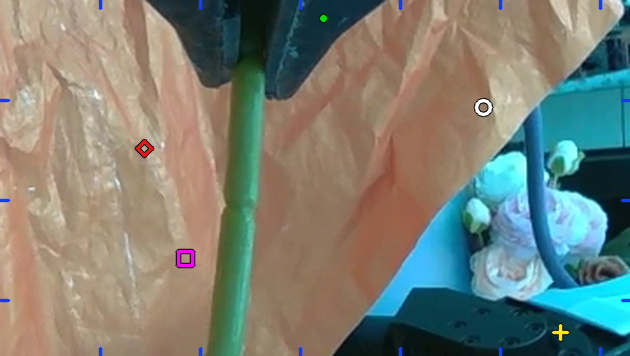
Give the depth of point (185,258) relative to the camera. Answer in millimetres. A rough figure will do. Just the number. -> 260
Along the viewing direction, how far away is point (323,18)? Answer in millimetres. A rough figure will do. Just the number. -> 101
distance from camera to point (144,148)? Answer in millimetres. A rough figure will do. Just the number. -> 242
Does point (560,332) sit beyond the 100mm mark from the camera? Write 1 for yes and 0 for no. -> 1
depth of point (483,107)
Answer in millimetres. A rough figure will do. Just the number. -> 271
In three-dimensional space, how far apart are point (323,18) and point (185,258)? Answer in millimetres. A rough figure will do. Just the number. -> 173
